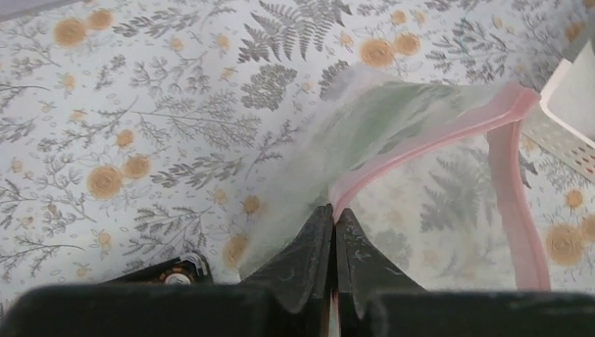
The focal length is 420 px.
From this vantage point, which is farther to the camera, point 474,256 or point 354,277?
point 474,256

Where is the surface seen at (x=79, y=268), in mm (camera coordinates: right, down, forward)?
(-242, 112, 497)

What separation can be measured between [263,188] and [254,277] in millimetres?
413

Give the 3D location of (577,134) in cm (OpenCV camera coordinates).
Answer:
(28.1, -3.4, 39.3)

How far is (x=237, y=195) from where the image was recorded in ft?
1.630

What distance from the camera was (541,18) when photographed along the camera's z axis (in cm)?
50.5

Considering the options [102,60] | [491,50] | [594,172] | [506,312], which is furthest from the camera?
[102,60]

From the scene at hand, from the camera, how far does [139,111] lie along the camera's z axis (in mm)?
528

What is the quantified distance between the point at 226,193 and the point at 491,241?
12.15 inches

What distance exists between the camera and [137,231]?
0.500 metres

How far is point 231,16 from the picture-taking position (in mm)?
543

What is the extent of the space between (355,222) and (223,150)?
1.313 feet

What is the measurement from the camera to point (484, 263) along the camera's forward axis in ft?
1.502

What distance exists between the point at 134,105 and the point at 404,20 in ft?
1.149

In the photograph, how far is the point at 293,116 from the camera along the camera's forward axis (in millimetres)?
510

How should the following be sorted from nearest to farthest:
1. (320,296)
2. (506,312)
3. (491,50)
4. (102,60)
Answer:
(506,312) → (320,296) → (491,50) → (102,60)

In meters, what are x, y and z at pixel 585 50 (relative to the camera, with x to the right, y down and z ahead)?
(0.359, -0.147, 0.486)

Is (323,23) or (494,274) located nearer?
(494,274)

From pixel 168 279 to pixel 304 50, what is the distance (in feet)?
1.008

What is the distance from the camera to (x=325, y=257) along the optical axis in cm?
9.8

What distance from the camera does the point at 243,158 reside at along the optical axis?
50.5 centimetres

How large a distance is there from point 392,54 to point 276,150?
0.187 m
